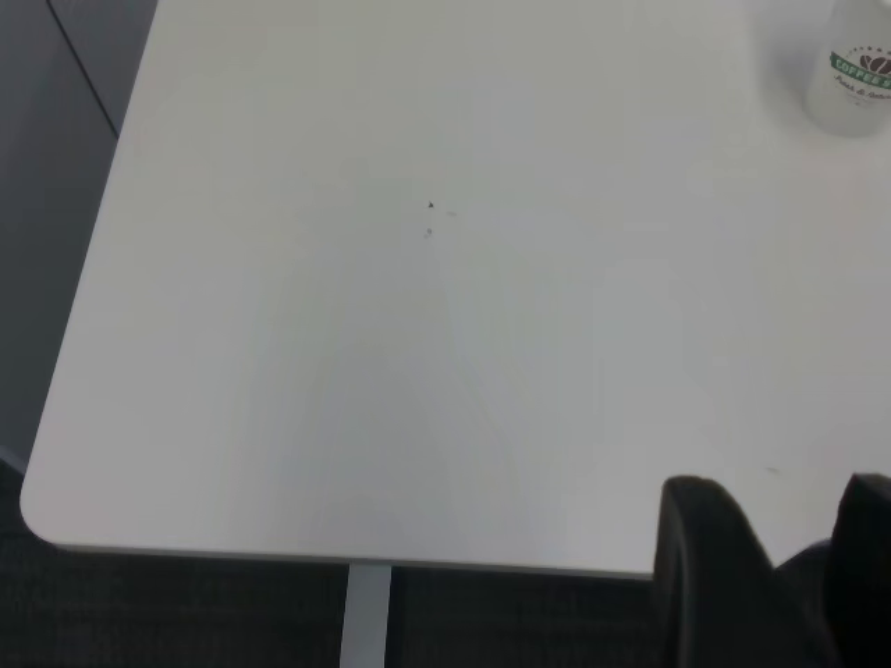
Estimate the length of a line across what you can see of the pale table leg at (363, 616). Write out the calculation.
Real size ~ 5.6 cm
Edges: (344, 615), (386, 618)
Size in pixels = sqrt((386 - 344)**2 + (618 - 615)**2) = 42 px
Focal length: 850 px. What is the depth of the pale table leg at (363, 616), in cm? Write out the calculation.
Depth = focal length * real size / size in pixels = 850 * 5.6 / 42 = 113.3 cm
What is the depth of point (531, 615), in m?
1.170
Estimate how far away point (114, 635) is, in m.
1.158
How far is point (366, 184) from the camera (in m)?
0.572
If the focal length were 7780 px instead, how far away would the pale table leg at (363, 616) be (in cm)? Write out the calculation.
Depth = focal length * real size / size in pixels = 7780 * 5.6 / 42 = 1037.3 cm
